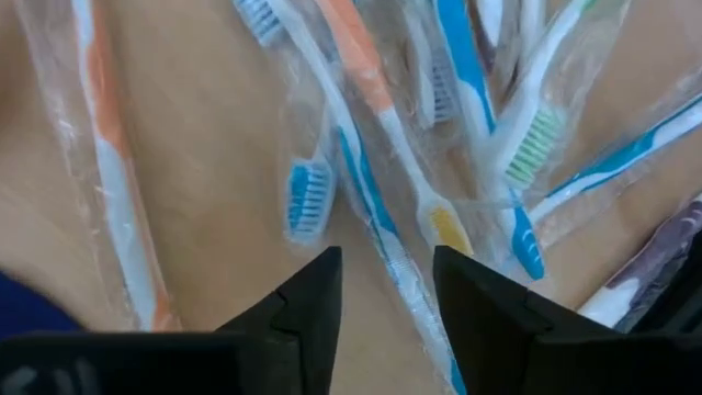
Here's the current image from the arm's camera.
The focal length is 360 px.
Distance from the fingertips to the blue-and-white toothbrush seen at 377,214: 1.9 cm.
